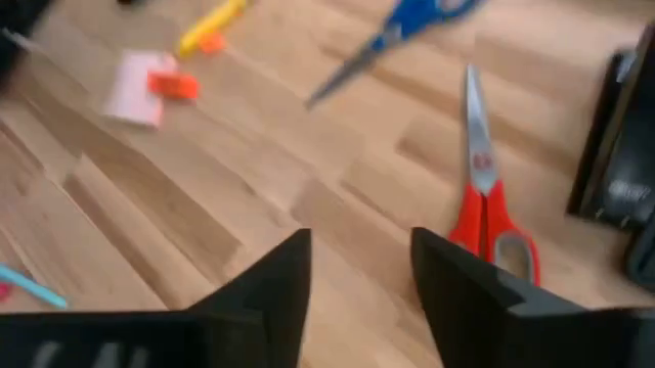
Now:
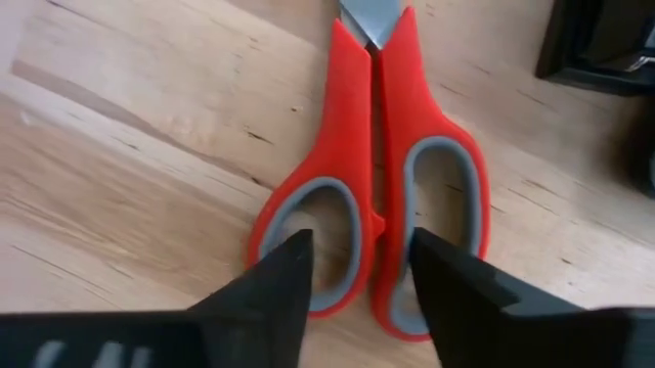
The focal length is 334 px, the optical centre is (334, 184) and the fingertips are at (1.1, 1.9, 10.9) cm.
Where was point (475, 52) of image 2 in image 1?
[534, 201]
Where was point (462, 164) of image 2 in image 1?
[525, 249]
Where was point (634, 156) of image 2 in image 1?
[623, 260]
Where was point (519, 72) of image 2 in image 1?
[557, 211]
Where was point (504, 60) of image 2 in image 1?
[549, 206]
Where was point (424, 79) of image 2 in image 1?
[506, 208]
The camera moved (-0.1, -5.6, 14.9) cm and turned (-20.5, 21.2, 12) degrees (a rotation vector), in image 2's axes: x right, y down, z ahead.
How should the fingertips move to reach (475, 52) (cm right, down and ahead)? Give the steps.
Same point in image 1: (534, 201)
Lens distortion: small
Without the rotation = (534, 201) rotated by (20.5, -21.2, -12) degrees = (385, 56)
Shift in x = 385 - 475 = -90 px
Pixels from centre = 385 - 334 = 51 px
Depth = (focal length * move right - pixels from centre * move ahead) / shift = (334 * (-0.1) - 51 * 14.9) / (-90) = (-33.4 - 759.9) / (-90) = -793.3 / (-90) = 8.8 cm
Right of the camera = (x - centre x) * depth / focal length = (475 - 334) * 8.8 / 334 = 3.7 cm
Down from the camera = (y - centre y) * depth / focal length = (52 - 184) * 8.8 / 334 = -3.5 cm
Offset = (right, down, depth) - fingertips = (3.7, -3.5, 8.8) - (1.1, 1.9, 10.9) = (2.6, -5.4, -2.1) cm
Would closing now pinch that exact spot? no
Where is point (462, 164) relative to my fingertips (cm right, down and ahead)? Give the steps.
Same point in image 1: (525, 249)
Lens distortion: small
Without the rotation = (525, 249) rotated by (20.5, -21.2, -12) degrees = (381, 103)
Shift in x = 381 - 462 = -81 px
Pixels from centre = 381 - 334 = 47 px
Depth = (focal length * move right - pixels from centre * move ahead) / shift = (334 * (-0.1) - 47 * 14.9) / (-81) = (-33.4 - 700.3) / (-81) = -733.7 / (-81) = 9.1 cm
Right of the camera = (x - centre x) * depth / focal length = (462 - 334) * 9.1 / 334 = 3.5 cm
Down from the camera = (y - centre y) * depth / focal length = (164 - 184) * 9.1 / 334 = -0.5 cm
Offset = (right, down, depth) - fingertips = (3.5, -0.5, 9.1) - (1.1, 1.9, 10.9) = (2.4, -2.4, -1.8) cm
Would closing now pinch that exact spot? no
